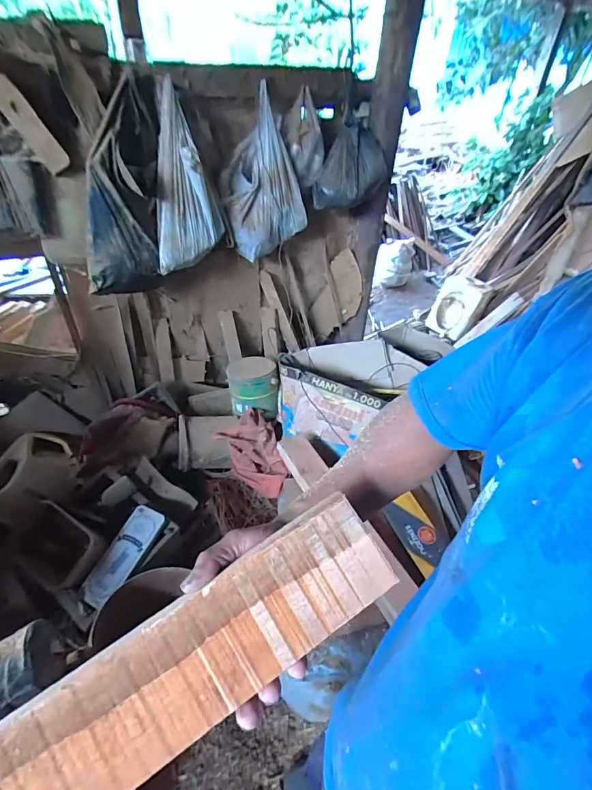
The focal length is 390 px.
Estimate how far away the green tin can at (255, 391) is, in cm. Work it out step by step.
Endpoints: (266, 357), (266, 417)
Physical span ≈ 21.1 cm
Span in pixels = 417 - 357 = 60 px
Depth = focal length * physical span / span in pixels = 390 * 21.1 / 60 = 137.2 cm
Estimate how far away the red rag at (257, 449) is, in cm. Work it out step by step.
Endpoints: (240, 417), (277, 498)
Physical span ≈ 29.0 cm
Span in pixels = sqrt((277 - 240)^2 + (498 - 417)^2) = 89 px
Depth = focal length * physical span / span in pixels = 390 * 29.0 / 89 = 127.1 cm
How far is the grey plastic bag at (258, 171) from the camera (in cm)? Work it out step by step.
Endpoints: (261, 81), (304, 229)
Physical span ≈ 44.3 cm
Span in pixels = sqrt((304 - 261)^2 + (229 - 81)^2) = 154 px
Depth = focal length * physical span / span in pixels = 390 * 44.3 / 154 = 112.2 cm
